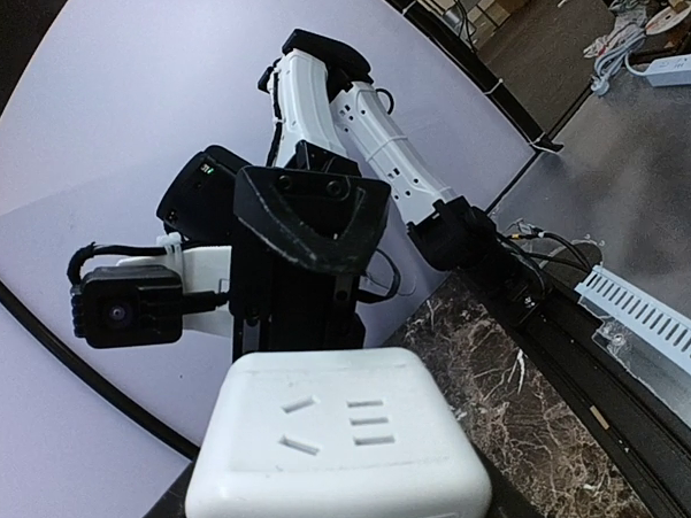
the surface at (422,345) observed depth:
58 centimetres
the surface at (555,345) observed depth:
36 centimetres
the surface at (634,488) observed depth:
20 centimetres
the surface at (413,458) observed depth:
6 centimetres
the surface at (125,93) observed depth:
62 centimetres
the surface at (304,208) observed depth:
16 centimetres
